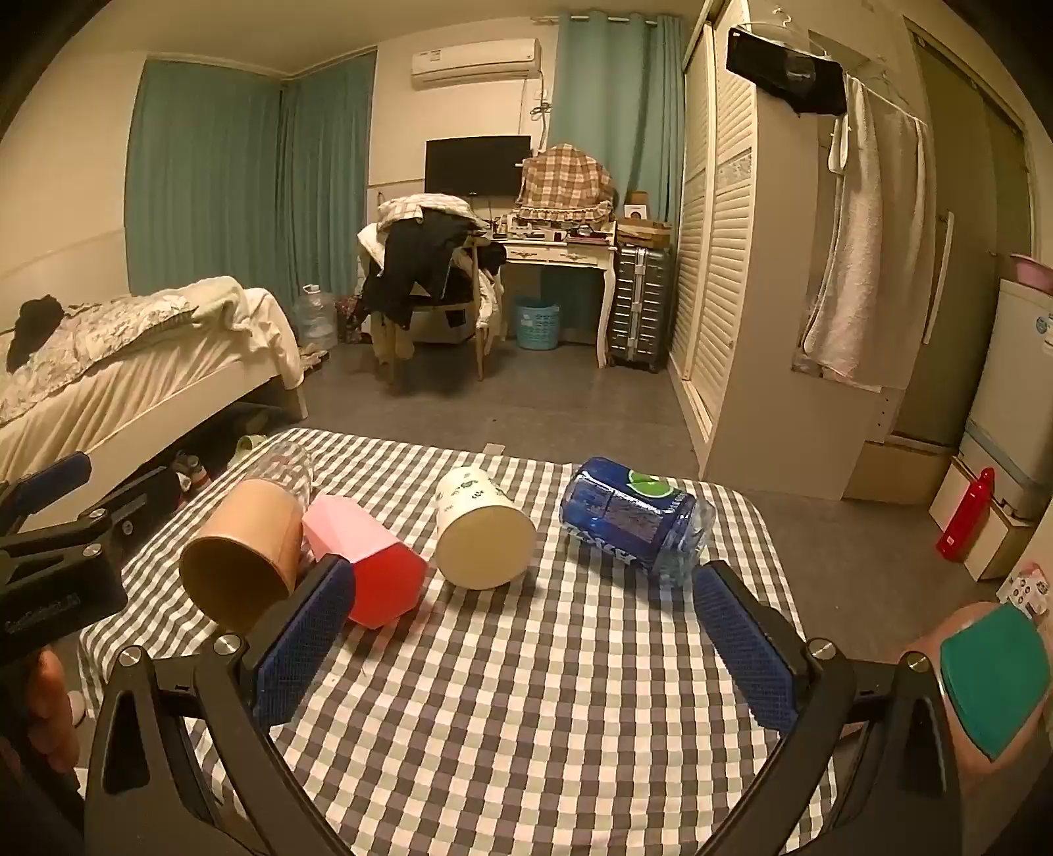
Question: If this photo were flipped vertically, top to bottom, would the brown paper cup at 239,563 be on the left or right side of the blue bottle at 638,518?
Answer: left

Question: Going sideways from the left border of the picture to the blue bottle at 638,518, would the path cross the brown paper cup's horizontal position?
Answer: yes

